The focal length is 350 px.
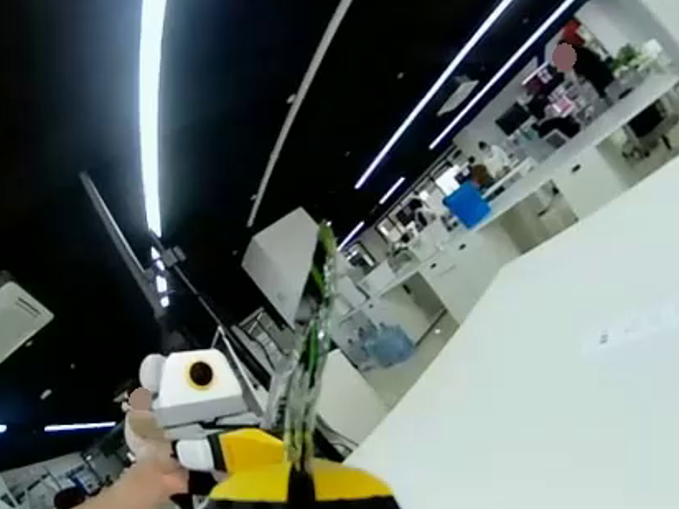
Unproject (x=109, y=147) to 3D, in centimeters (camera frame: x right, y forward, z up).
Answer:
(-149.3, 187.7, 78.5)

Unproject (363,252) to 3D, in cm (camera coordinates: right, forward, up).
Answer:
(35.6, 518.3, 2.9)

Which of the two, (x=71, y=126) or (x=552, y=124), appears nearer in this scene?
(x=71, y=126)

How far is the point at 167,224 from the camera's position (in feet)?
10.59

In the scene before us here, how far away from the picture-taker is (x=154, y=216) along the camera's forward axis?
2.57m

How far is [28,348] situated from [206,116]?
291.2 cm

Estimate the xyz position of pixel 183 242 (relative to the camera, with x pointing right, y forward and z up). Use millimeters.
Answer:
(-1764, 3687, 172)

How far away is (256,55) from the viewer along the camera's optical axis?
2.30 metres

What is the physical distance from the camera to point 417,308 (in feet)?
12.50

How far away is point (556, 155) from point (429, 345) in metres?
2.20

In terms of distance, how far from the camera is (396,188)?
18.102 ft

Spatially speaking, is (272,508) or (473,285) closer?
(272,508)

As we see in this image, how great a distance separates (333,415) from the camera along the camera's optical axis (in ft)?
6.38

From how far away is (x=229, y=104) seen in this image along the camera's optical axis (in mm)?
2564

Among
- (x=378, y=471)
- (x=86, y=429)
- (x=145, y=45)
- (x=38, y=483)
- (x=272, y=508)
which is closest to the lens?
(x=272, y=508)

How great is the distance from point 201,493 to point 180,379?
0.11 metres

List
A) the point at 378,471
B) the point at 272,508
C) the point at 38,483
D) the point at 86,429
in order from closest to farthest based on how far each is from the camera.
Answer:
1. the point at 272,508
2. the point at 378,471
3. the point at 38,483
4. the point at 86,429

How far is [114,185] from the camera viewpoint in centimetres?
214.7

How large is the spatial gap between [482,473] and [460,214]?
2679 millimetres

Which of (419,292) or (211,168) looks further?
(419,292)

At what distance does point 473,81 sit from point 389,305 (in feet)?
12.90

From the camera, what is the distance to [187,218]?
3.41 metres

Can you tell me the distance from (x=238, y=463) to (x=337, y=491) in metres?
0.12
